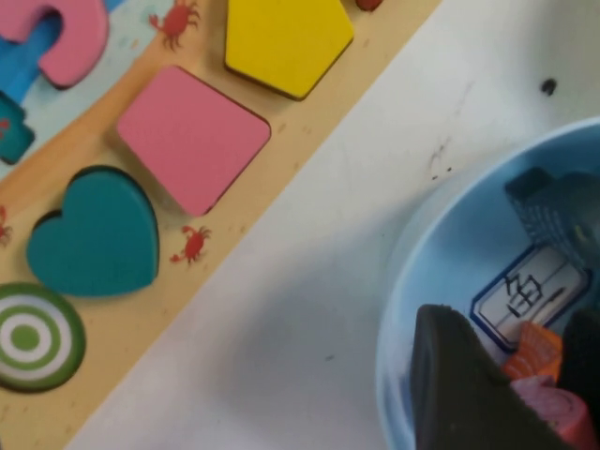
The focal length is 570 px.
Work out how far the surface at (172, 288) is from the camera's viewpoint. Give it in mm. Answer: 174 mm
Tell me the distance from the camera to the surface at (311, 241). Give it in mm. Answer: 175 mm
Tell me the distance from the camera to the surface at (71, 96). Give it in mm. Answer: 157 mm
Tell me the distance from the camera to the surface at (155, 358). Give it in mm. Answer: 179 mm
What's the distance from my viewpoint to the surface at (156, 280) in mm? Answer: 172 mm
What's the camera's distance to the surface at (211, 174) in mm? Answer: 160 mm
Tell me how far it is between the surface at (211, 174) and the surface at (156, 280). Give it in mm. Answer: 38 mm
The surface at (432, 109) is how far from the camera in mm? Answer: 170 mm
